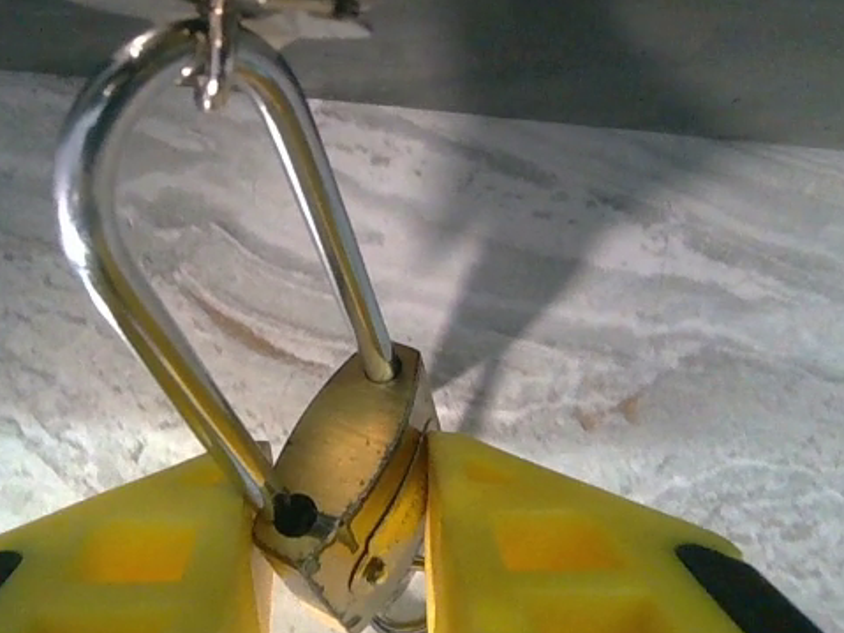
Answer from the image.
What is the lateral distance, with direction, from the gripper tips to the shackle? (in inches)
0.6 in to the left
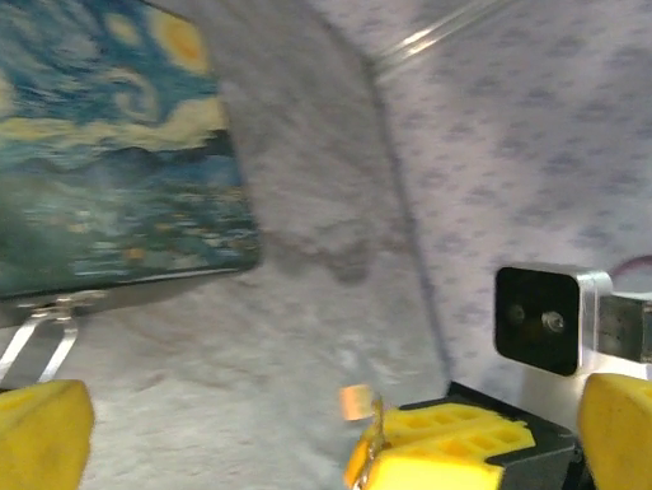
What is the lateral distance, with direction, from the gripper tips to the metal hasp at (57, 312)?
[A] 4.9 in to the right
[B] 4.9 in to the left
B
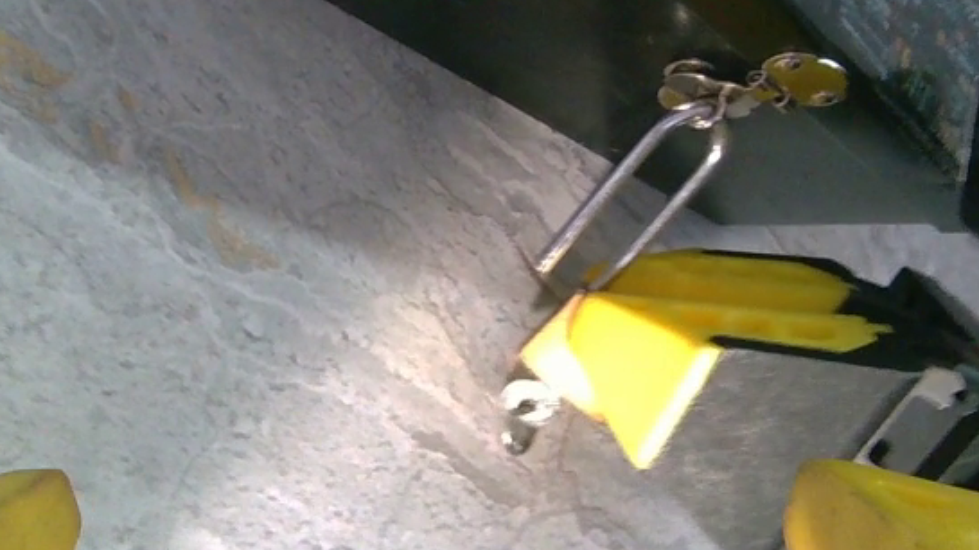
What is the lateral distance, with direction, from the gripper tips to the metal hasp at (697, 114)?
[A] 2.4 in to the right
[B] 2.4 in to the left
A
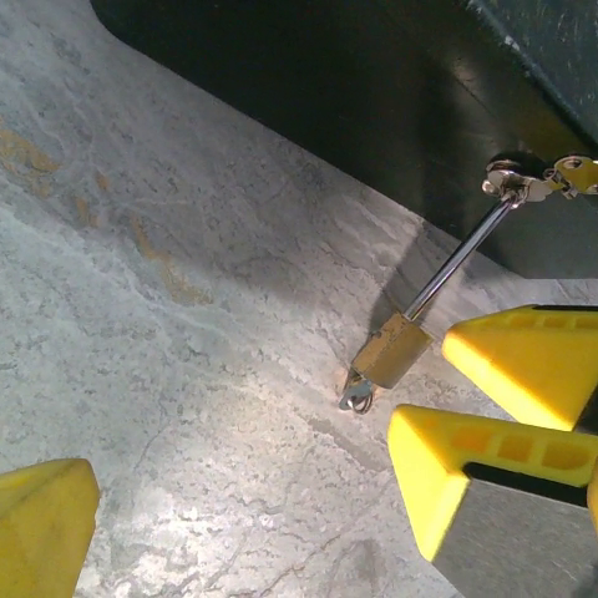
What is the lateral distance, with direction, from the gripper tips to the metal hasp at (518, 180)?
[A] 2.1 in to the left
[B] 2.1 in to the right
B
